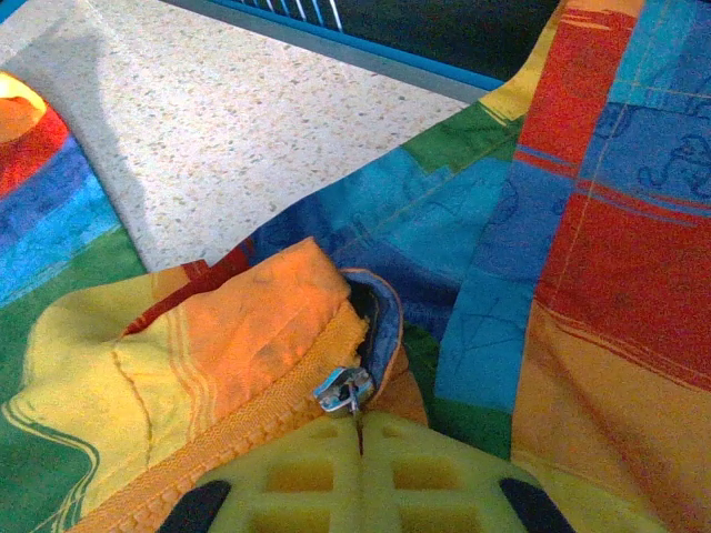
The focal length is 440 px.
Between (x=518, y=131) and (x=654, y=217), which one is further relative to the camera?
(x=518, y=131)

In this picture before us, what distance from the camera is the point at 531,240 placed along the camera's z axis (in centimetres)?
16.3

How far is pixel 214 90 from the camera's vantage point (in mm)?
299

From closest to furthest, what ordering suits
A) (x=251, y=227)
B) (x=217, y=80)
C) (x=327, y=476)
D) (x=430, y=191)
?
(x=327, y=476), (x=430, y=191), (x=251, y=227), (x=217, y=80)

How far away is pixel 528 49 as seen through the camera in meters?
0.216

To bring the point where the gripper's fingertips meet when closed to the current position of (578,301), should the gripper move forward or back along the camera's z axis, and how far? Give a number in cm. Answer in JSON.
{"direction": "forward", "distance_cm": 5.9}

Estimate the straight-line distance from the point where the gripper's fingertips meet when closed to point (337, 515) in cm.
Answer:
3.8

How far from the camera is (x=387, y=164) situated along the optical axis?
0.217 metres

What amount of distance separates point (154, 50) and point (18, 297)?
21.3cm

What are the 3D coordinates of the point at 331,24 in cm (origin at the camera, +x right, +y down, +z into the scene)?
(-1.8, -17.1, 30.0)

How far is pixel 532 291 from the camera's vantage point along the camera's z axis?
6.17 inches

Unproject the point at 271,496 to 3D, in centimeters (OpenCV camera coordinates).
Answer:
(-1.2, 3.1, 6.0)

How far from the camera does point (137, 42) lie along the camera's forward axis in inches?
14.00

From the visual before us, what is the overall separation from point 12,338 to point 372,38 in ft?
0.935

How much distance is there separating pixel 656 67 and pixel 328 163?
0.495 feet

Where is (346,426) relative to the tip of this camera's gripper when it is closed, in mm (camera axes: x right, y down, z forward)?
(-3, -6, -12)

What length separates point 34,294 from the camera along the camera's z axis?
258mm

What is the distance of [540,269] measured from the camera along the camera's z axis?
15.9cm

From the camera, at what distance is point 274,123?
266 mm

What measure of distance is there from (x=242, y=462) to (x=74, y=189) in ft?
0.973

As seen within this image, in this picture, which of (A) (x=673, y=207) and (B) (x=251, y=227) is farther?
(B) (x=251, y=227)

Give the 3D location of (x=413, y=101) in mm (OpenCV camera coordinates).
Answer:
(32, -94, 241)

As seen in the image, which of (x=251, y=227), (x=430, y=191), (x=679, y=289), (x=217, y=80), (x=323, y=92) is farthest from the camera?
(x=217, y=80)

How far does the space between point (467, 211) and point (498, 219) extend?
0.054 feet

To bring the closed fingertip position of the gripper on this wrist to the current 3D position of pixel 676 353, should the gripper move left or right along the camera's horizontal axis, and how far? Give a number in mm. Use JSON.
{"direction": "right", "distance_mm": 100}

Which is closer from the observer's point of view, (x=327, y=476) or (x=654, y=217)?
(x=327, y=476)

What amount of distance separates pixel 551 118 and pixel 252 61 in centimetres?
21.5
